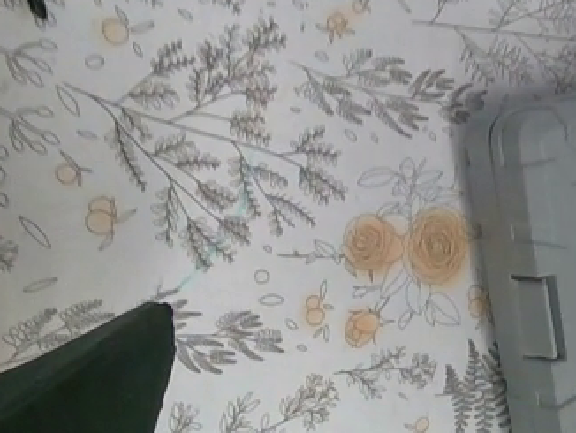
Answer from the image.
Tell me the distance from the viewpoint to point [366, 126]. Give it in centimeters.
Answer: The camera is 31.4 centimeters from point [366, 126].
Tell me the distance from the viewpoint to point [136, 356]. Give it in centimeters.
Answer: The camera is 13.4 centimeters from point [136, 356].
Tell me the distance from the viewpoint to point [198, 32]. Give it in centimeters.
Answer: The camera is 27.7 centimeters from point [198, 32].
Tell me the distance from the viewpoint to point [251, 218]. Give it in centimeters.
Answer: The camera is 29.1 centimeters from point [251, 218].
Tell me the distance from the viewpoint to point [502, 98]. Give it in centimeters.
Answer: The camera is 35.2 centimeters from point [502, 98].
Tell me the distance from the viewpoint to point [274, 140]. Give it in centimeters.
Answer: The camera is 29.4 centimeters from point [274, 140].
